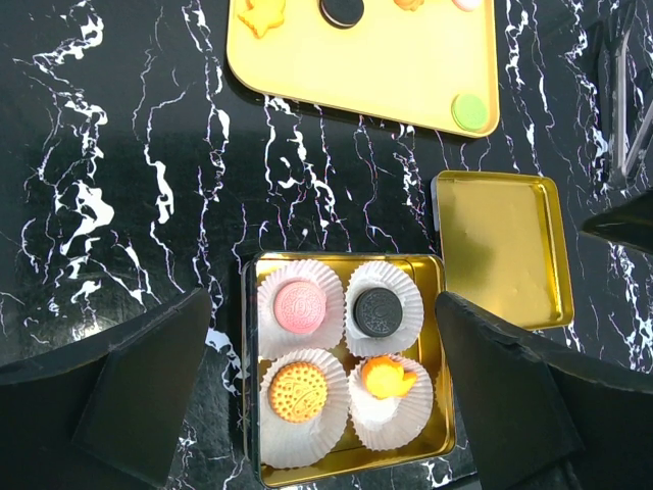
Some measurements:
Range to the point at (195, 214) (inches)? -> Maybe 13.2 inches.
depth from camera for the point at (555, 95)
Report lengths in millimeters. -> Close to 514 millimeters.
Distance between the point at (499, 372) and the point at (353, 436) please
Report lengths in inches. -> Somewhere around 11.0 inches.
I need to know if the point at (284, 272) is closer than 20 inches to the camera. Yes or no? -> Yes.
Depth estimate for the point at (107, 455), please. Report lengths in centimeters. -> Estimated at 8.1 centimeters.
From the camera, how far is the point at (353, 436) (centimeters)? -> Depth: 34.2 centimeters.
